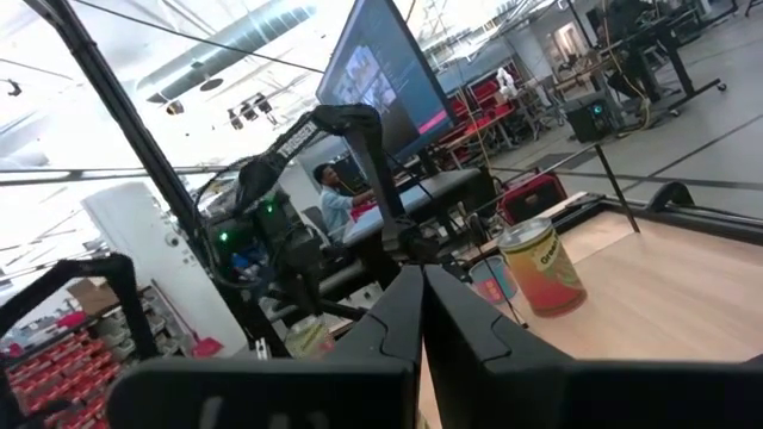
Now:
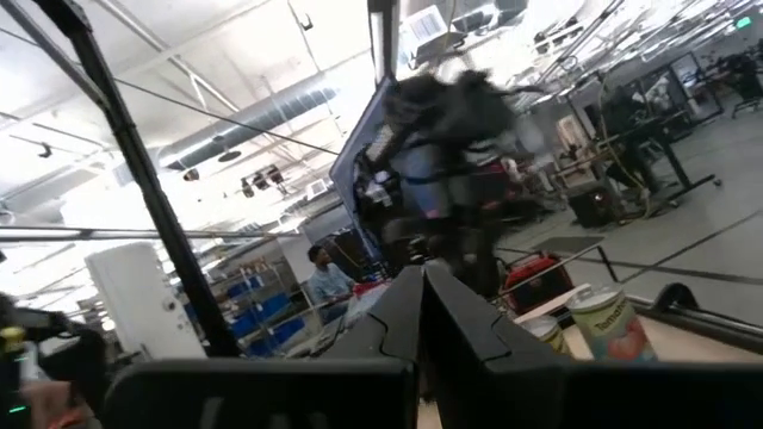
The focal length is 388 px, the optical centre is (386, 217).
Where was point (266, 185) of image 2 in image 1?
[254, 115]
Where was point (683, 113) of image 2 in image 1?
[693, 13]
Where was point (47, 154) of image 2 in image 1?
[16, 92]
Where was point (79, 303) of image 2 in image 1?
[84, 245]
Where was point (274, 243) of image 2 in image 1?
hidden
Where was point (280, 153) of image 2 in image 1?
[266, 79]
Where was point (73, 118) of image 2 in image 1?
[35, 49]
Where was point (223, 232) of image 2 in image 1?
[216, 167]
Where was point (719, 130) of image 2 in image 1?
[730, 30]
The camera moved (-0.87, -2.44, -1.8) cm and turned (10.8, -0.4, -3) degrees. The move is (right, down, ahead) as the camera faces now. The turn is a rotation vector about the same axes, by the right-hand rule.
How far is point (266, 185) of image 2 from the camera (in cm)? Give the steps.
Same point in image 1: (254, 115)
Lens distortion: small
Without the rotation = (254, 115) rotated by (-10.8, 0.4, 3) degrees = (265, 184)
Shift in x = 265 - 266 = -1 px, too small to triangulate
Depth ≈ 519.2 cm
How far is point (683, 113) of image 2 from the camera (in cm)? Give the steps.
Same point in image 1: (693, 13)
Lens distortion: small
Without the rotation = (693, 13) rotated by (-10.8, 0.4, 3) degrees = (683, 113)
Shift in x = 683 - 683 = 0 px, too small to triangulate
Depth ≈ 460.4 cm
